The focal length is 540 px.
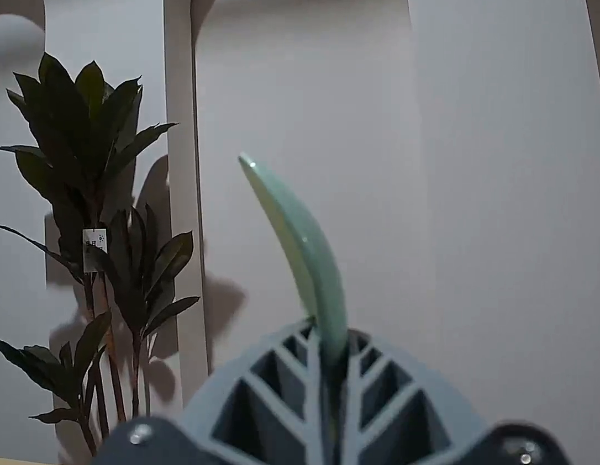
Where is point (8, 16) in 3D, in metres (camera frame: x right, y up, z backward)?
(-1.248, 0.896, -2.152)

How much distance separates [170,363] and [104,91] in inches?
33.60

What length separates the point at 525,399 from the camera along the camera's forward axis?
140.7cm

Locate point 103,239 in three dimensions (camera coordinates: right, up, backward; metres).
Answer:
(-0.584, -0.028, -1.607)

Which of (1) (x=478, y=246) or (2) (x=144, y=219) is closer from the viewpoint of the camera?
(1) (x=478, y=246)

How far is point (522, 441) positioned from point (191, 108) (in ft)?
6.247

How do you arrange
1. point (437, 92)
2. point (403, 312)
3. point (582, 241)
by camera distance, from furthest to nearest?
point (403, 312), point (437, 92), point (582, 241)

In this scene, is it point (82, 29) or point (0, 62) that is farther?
point (0, 62)

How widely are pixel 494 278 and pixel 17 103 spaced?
1.437 m

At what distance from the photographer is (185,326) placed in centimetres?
176.5

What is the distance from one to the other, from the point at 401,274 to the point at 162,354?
0.793 meters

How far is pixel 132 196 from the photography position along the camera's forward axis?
68.45 inches

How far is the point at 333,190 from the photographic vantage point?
5.737 ft

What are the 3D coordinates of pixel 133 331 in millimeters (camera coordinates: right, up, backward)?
(-500, -300, -1636)

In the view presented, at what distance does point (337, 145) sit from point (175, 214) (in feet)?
1.867

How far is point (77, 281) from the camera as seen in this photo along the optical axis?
5.443 ft

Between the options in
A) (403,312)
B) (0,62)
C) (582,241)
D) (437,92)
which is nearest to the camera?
(582,241)

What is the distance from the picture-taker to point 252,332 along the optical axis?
181.8cm

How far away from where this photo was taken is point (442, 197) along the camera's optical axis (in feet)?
4.818

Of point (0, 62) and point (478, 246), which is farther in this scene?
point (0, 62)

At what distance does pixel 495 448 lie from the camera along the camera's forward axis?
7.1 centimetres

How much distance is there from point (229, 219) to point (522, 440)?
5.927ft

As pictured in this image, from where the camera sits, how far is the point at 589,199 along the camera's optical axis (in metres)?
1.356
